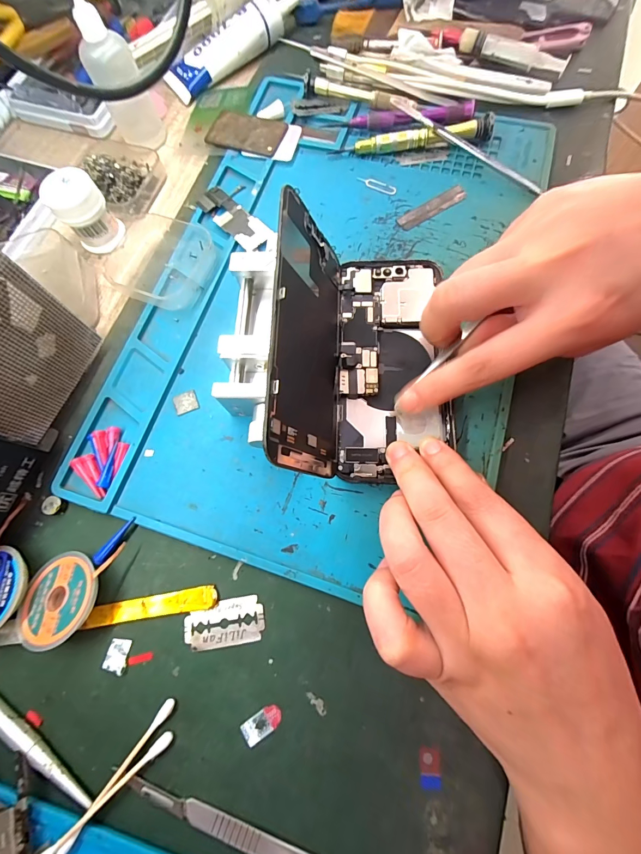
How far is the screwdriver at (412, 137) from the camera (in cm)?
26.2
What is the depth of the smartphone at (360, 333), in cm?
18.7
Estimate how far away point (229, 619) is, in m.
0.181
